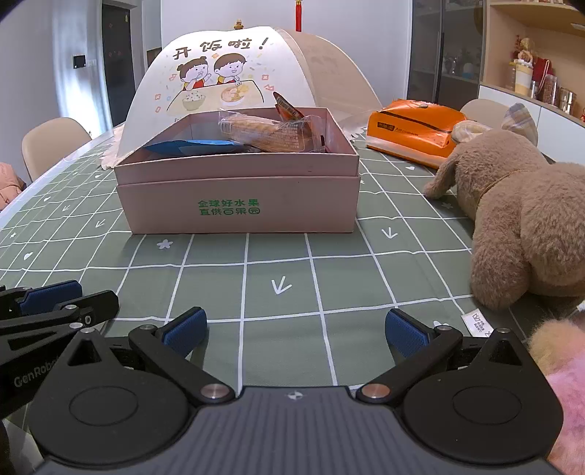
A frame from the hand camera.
| camera-to-pink cardboard box at 238,205 distance | 20.7 centimetres |
| depth diff the domed food cover at 227,69 - the brown plush dog at 512,205 | 24.6 centimetres |
| viewer distance to the orange pack at 413,126 | 34.6 centimetres |
| estimated depth of the blue packet at 190,146 | 23.8 centimetres |
| the surface at 429,331 distance to camera | 9.5 centimetres |
| the orange pack at 413,126 to the pink cardboard box at 238,205 dist | 29.7 centimetres |
